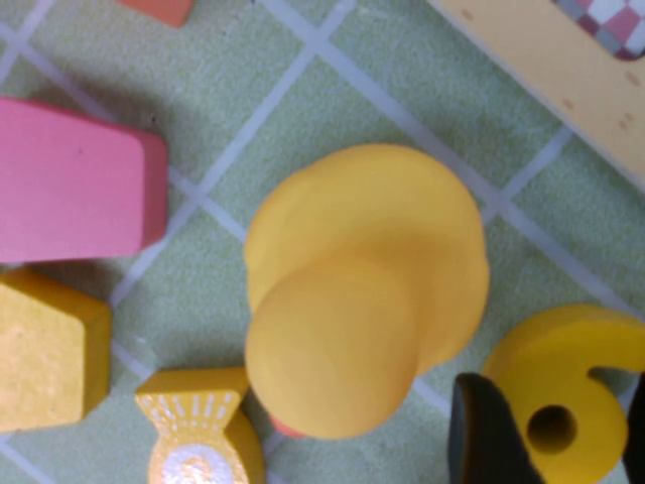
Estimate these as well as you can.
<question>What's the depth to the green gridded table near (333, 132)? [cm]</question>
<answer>12.7 centimeters from the camera.</answer>
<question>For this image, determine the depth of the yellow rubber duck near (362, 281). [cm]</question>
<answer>The depth is 10.1 centimeters.</answer>
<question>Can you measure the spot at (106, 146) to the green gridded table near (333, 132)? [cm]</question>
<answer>Close to 4.5 centimeters.</answer>
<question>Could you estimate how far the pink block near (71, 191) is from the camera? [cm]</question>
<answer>I'd say 12.2 centimeters.</answer>
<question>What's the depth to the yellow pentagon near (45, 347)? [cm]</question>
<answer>It's 13.1 centimeters away.</answer>
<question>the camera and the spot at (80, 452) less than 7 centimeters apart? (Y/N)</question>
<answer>N</answer>
